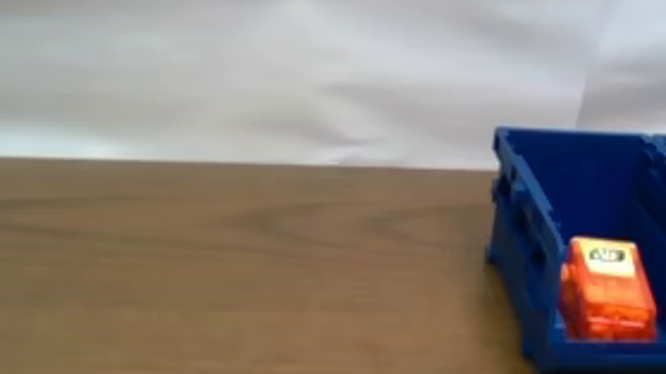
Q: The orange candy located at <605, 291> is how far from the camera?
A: 38.5 centimeters
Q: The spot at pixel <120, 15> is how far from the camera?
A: 57.8 centimeters
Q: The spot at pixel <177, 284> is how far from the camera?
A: 46.2 centimeters
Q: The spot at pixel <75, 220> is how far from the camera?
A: 53.1 centimeters
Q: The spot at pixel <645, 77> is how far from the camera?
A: 59.7 centimeters
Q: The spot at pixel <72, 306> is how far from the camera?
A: 43.6 centimeters
